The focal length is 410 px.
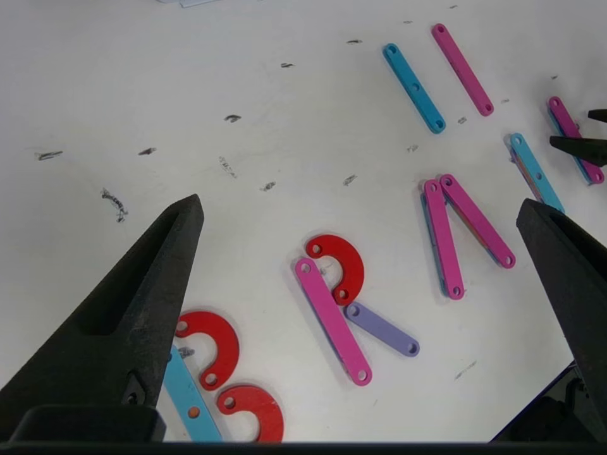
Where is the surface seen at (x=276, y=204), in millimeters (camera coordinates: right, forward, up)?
(-25, 399, 22)

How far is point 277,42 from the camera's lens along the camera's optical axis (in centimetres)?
43.7

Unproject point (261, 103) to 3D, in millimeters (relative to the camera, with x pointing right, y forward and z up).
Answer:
(-42, 417, 126)

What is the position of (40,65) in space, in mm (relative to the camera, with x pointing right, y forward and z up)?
(-233, 373, 144)

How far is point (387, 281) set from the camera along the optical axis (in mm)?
414

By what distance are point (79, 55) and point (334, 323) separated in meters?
0.34

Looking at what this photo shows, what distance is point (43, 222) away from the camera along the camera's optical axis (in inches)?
13.60

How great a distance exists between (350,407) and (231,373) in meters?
0.12

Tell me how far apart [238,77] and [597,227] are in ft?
1.58

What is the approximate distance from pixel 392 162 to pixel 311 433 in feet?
0.92

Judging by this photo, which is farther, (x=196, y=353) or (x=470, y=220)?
(x=470, y=220)

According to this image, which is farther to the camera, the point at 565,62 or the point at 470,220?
the point at 565,62

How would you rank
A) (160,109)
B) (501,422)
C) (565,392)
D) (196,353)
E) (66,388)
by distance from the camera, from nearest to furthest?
(66,388)
(196,353)
(160,109)
(501,422)
(565,392)

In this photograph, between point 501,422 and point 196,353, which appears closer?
point 196,353

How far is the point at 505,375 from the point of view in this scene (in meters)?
0.43

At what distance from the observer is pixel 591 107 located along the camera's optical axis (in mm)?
545

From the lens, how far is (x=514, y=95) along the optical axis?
1.675ft

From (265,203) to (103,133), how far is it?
156mm

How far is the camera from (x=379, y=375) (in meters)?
0.39

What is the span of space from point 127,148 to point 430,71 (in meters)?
0.35

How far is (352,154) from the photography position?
43.2 cm

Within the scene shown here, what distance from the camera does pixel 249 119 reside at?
41.0 cm

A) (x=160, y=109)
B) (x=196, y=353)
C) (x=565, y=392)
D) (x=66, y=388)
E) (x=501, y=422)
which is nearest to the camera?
(x=66, y=388)
